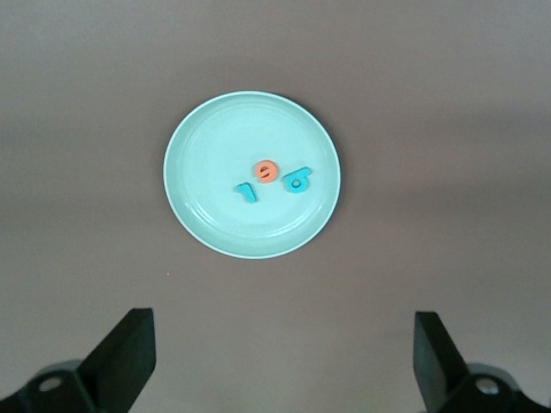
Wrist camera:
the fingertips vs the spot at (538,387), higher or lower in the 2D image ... higher
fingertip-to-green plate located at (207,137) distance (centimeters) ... 37
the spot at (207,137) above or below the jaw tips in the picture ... above
